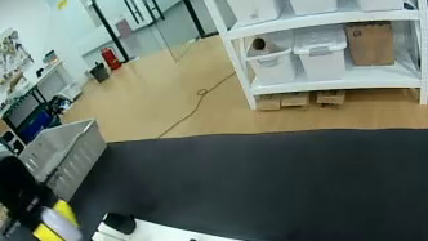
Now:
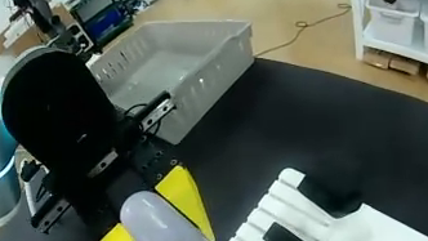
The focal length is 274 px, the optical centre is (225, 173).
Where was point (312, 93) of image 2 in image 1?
[134, 159]
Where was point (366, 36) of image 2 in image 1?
[254, 86]
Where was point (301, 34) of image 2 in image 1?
[201, 101]
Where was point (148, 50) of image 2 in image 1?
[48, 153]
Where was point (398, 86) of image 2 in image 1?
[291, 124]
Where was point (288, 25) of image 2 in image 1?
[190, 96]
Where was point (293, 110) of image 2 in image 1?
[121, 175]
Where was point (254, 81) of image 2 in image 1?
[104, 162]
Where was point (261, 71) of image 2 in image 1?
[109, 153]
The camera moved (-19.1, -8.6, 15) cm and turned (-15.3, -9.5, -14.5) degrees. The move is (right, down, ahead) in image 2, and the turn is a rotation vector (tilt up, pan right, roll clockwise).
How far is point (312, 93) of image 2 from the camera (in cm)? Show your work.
Same point in image 1: (134, 159)
Lens distortion: too large to triangulate
Depth by eye: about 37.0 cm
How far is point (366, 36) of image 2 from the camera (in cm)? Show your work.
Same point in image 1: (254, 86)
Lens distortion: too large to triangulate
Depth by eye: about 132.1 cm
